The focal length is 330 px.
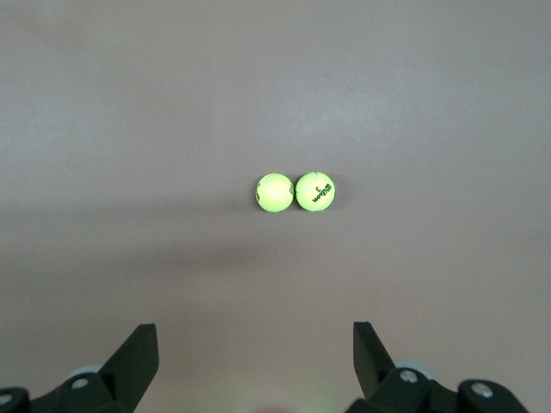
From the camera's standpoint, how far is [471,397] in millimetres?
93

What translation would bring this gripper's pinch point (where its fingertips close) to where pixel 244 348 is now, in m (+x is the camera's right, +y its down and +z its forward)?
(-0.057, 0.229, 0.515)

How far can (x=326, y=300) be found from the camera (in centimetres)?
65.9

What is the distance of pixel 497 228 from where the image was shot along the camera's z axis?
628 millimetres

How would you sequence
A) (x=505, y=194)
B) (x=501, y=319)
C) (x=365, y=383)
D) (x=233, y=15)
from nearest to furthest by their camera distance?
(x=365, y=383), (x=233, y=15), (x=505, y=194), (x=501, y=319)

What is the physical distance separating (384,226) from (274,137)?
10.51 inches

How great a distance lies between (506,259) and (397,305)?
0.745 feet

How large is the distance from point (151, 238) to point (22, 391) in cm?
56.8

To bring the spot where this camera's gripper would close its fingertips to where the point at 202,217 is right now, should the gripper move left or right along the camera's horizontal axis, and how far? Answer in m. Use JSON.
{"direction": "left", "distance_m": 0.131}

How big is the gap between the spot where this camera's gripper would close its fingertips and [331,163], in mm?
484

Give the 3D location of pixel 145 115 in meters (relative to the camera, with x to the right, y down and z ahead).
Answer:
(-0.239, -0.168, 0.603)

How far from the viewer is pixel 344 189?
62.1cm

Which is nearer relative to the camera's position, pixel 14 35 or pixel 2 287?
pixel 14 35

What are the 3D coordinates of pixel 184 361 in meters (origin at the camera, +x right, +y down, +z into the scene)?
(-0.192, 0.319, 0.687)

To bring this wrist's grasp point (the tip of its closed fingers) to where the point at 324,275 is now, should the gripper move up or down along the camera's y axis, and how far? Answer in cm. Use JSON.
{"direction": "down", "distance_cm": 7.3}

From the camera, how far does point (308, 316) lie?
26.16 inches

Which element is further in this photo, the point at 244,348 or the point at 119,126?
the point at 244,348

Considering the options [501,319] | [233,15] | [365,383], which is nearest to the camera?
[365,383]

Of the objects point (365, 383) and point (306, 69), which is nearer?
point (365, 383)

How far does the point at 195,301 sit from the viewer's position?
2.176 feet

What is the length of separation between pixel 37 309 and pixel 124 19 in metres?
0.588

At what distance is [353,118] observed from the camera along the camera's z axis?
0.599 metres

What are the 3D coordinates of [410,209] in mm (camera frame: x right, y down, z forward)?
(250, 3, 625)

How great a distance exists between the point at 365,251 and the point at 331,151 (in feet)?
0.667

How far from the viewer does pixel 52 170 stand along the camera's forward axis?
2.041 feet

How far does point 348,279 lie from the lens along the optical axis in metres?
0.650

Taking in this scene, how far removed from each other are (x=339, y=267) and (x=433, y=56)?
1.364 feet
